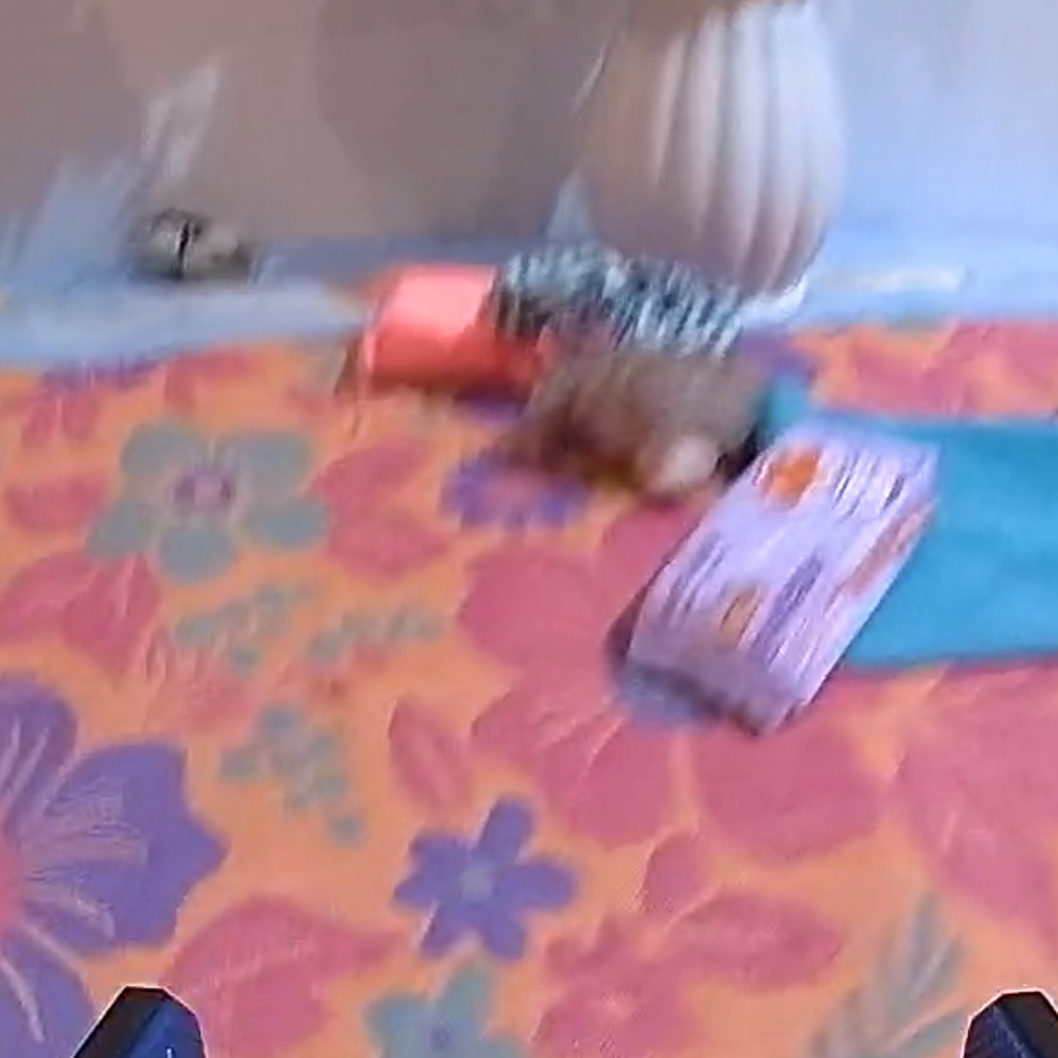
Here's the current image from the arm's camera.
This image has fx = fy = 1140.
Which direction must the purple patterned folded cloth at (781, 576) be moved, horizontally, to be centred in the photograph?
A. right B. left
B. left
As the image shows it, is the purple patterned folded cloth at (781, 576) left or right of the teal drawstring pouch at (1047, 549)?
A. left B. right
A. left
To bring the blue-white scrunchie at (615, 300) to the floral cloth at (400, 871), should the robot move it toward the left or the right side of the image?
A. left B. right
A. left
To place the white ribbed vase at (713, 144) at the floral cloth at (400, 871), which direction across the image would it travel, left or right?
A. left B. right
A. left
